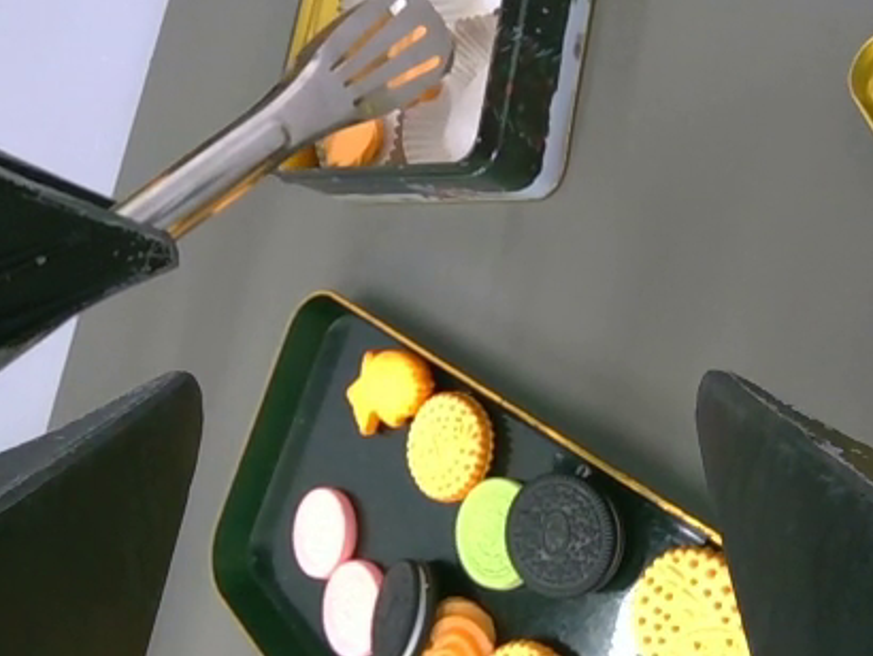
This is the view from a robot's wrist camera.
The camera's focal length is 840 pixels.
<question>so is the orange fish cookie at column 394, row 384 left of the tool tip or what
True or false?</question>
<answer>True</answer>
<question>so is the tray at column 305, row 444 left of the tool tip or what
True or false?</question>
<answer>True</answer>
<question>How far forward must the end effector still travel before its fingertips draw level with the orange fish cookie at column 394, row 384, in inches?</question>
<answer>5.3 inches or so.</answer>
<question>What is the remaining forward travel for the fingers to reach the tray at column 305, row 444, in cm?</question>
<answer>Roughly 14.8 centimetres.</answer>
